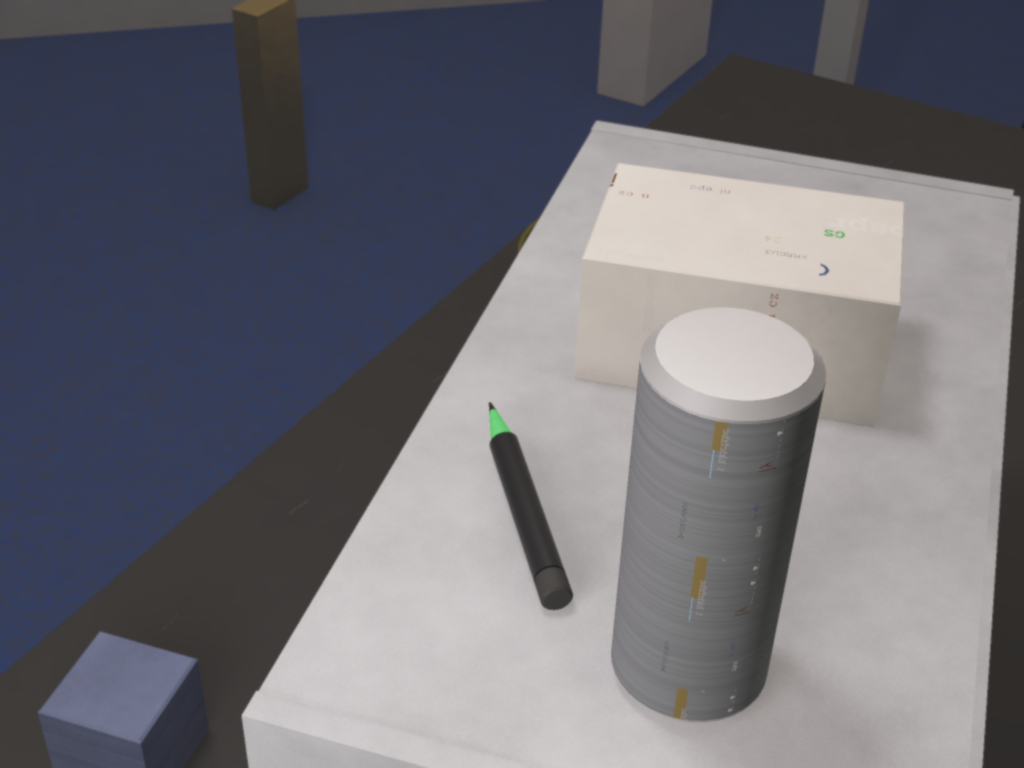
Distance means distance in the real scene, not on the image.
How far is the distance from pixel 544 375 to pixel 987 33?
3575 mm

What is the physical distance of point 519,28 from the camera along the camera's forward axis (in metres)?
3.780

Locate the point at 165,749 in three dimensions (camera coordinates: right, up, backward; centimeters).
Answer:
(-16.8, -17.7, -69.2)

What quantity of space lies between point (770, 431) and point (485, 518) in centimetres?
17.8

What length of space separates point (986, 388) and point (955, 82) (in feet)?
10.466

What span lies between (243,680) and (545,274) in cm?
27.8

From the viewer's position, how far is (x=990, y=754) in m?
0.739

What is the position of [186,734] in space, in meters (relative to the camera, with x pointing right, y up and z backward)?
(-0.162, -0.175, -0.713)

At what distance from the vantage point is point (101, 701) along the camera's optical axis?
26.85 inches

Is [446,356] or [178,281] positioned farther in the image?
[178,281]

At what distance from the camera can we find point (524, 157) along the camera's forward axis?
3.214m

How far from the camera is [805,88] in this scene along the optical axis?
4.465ft

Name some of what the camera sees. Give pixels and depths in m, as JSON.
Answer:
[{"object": "box", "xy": [746, 263], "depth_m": 0.578}, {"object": "cube", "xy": [125, 708], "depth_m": 0.679}]

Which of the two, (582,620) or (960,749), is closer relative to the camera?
(960,749)

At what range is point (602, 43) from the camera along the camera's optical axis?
3.394m

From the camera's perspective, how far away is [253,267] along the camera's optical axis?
2.826 meters

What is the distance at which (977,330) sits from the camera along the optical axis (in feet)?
2.148

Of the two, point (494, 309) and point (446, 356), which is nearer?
point (494, 309)
